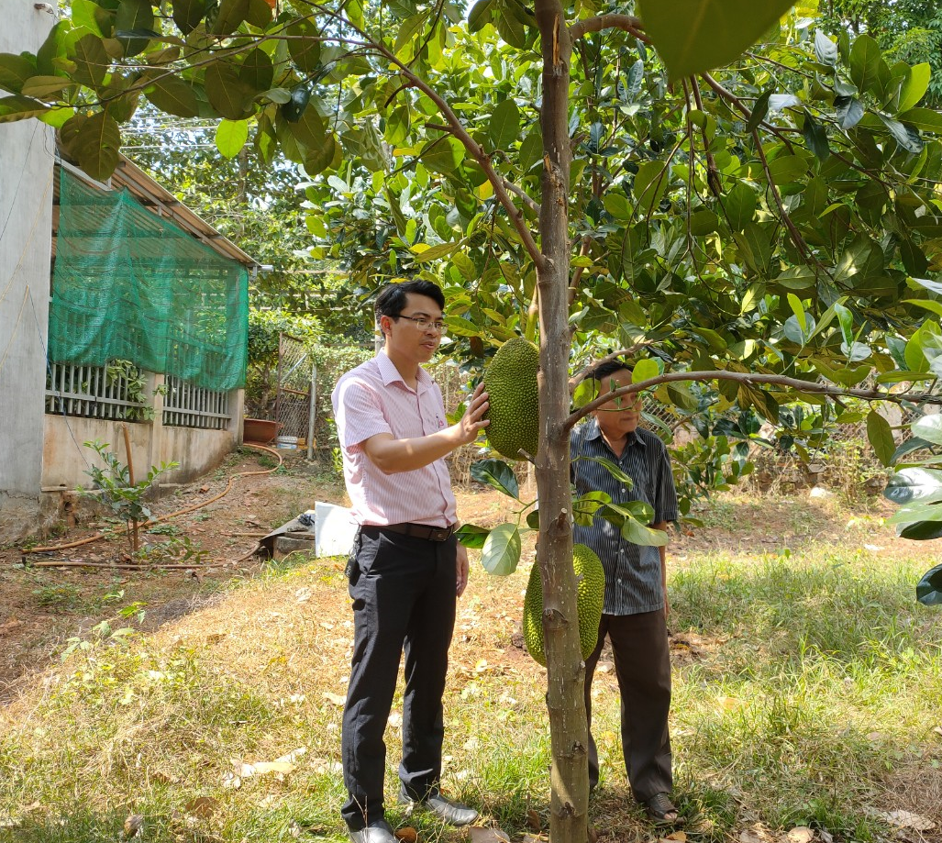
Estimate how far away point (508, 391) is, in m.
1.413
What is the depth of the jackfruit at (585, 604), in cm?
162.7
